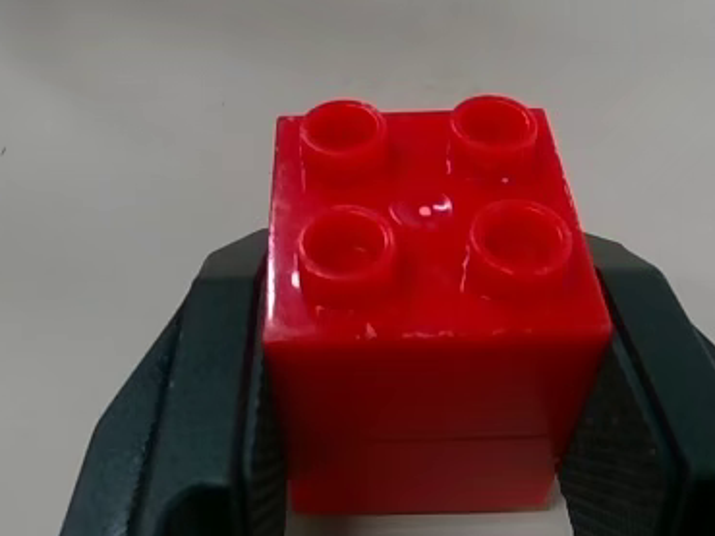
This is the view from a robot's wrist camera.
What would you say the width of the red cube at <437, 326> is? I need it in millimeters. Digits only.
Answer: 31
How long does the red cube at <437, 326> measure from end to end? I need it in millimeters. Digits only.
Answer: 45
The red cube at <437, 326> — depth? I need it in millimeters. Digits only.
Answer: 67
